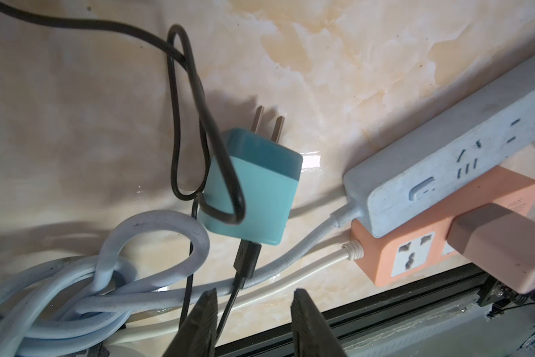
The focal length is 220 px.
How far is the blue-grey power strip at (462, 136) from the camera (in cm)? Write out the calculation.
Physical span ≈ 4.8 cm
Opposite edges: (446, 110), (484, 172)
Span in pixels = √((484 − 446)² + (172 − 110)²) = 73 px
Depth = focal length × physical span / span in pixels = 220 × 4.8 / 73 = 14.5 cm
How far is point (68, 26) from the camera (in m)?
0.08
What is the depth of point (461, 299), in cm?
31.1
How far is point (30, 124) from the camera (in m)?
0.09
